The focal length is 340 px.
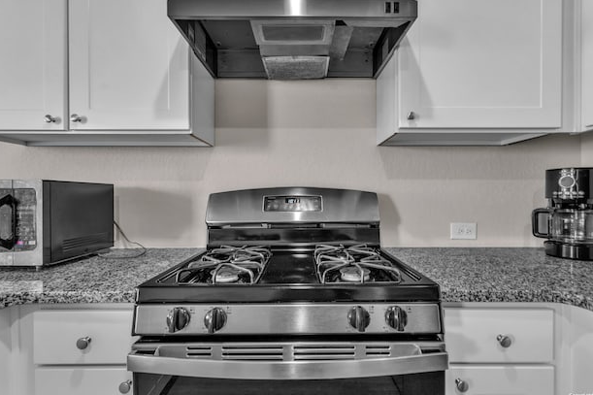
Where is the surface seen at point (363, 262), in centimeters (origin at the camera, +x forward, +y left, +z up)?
(118, -23, -22)

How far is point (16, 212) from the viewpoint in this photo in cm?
123

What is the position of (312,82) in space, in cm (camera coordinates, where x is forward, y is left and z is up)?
(171, -8, 58)

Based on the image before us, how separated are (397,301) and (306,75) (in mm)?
1095

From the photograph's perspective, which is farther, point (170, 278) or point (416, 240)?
point (416, 240)

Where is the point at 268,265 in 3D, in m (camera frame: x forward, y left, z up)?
(1.29, 0.11, -0.25)

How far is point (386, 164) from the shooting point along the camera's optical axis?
1.73 meters

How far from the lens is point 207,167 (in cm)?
173

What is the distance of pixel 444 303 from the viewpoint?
1.03m

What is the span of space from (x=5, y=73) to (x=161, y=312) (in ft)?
3.90

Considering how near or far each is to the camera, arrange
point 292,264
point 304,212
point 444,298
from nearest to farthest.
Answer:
point 444,298, point 292,264, point 304,212

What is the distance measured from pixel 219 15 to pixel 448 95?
902mm

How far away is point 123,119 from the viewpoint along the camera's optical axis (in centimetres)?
137

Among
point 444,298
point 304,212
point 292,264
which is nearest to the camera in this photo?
point 444,298

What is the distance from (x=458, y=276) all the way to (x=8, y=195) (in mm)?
1587

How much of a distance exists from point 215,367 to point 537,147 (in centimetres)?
179

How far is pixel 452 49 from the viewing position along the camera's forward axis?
134 cm

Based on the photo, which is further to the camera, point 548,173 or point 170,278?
point 548,173

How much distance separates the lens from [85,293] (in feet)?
3.31

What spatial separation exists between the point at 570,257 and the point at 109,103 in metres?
1.94

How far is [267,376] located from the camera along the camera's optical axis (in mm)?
873

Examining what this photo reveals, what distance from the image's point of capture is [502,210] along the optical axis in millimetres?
1729
